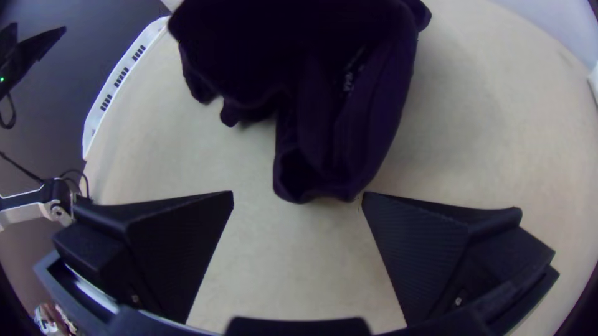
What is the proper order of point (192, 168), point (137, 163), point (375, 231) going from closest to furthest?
1. point (375, 231)
2. point (192, 168)
3. point (137, 163)

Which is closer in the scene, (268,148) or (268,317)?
(268,317)

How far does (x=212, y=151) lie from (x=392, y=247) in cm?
19.0

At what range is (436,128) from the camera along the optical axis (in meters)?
0.141

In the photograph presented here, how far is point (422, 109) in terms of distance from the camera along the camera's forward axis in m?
0.151

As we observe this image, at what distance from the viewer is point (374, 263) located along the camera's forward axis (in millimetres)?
121

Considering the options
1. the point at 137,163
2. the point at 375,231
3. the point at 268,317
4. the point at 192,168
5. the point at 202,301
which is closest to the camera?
the point at 375,231

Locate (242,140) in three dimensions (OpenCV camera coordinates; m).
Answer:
(-0.055, -0.002, 0.201)

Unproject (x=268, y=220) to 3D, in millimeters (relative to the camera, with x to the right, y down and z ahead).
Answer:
(-24, 62, 160)

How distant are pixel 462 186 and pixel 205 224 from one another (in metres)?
0.160

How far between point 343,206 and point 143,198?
259 mm

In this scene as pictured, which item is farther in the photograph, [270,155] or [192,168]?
[192,168]

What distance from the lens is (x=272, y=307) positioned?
0.420 ft

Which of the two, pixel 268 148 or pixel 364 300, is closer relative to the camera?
pixel 364 300

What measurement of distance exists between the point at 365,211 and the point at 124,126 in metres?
0.478

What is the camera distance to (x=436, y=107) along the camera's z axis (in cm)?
14.7

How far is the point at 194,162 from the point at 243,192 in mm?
79

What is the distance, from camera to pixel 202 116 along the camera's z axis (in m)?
0.239

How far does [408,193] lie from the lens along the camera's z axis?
0.432ft

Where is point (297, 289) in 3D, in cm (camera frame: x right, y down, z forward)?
(-0.2, 10.7, 13.0)

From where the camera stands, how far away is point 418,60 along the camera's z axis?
0.169 meters

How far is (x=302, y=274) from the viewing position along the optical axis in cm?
13.4

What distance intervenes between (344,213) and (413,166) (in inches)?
2.36
